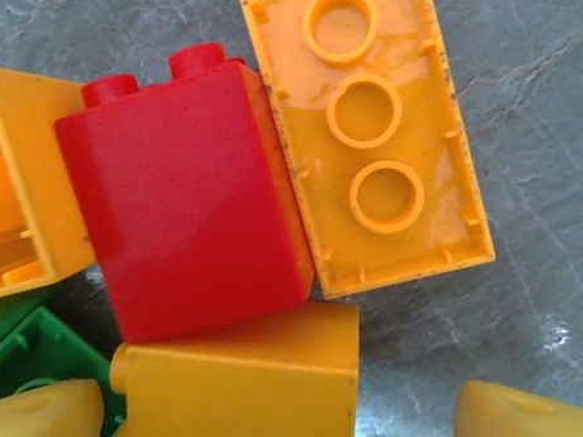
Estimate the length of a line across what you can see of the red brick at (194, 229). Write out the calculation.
Physical span ≈ 3.8 cm
Opposite edges: (153, 86), (222, 325)
Span in pixels = √((222 - 153)² + (325 - 86)²) = 249 px
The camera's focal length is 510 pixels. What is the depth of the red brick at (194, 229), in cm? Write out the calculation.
Depth = focal length × physical span / span in pixels = 510 × 3.8 / 249 = 7.8 cm
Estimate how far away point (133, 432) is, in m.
0.085
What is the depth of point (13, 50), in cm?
11.2
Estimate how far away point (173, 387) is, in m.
0.083
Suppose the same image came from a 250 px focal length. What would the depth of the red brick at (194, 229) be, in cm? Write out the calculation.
Depth = focal length × physical span / span in pixels = 250 × 3.8 / 249 = 3.8 cm
